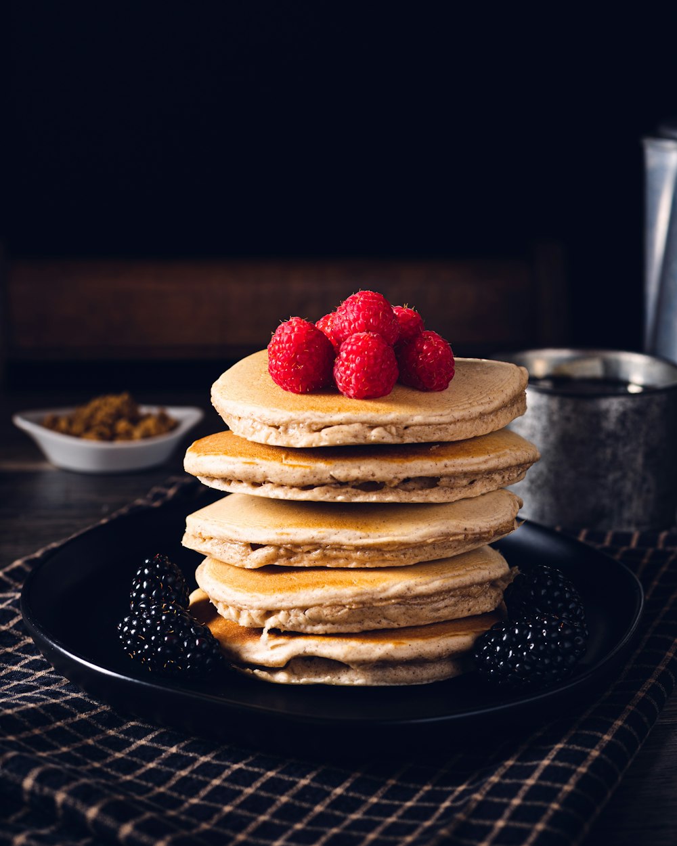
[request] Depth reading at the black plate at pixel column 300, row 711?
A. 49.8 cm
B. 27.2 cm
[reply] A. 49.8 cm
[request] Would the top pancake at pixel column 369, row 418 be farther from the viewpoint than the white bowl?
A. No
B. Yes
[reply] A. No
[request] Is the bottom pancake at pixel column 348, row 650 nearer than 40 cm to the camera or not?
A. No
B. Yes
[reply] A. No
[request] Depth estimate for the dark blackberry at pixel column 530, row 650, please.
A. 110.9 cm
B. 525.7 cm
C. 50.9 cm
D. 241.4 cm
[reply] C. 50.9 cm
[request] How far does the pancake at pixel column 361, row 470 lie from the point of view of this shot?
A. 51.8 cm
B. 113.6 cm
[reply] A. 51.8 cm
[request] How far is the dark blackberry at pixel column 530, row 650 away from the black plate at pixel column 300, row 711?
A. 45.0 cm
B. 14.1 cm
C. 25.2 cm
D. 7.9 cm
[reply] D. 7.9 cm
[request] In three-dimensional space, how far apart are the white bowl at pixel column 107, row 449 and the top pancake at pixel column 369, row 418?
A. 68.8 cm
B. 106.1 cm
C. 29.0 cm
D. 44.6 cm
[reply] C. 29.0 cm
